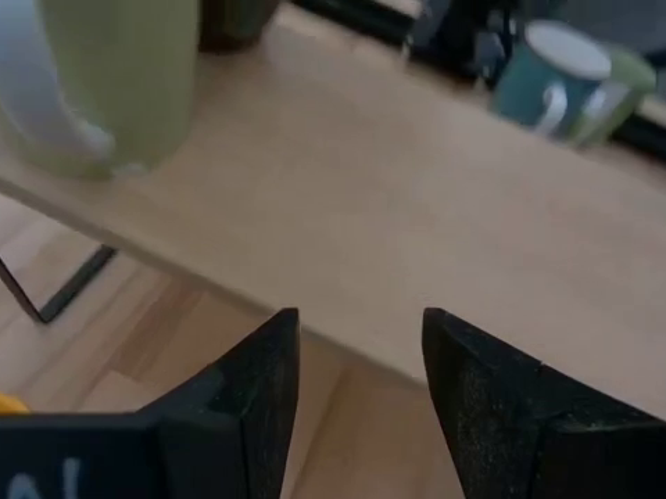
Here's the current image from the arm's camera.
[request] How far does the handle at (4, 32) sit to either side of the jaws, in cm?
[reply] 8.2 to the left
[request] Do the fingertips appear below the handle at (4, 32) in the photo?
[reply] yes
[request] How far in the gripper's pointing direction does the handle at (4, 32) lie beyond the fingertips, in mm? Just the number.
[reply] 12
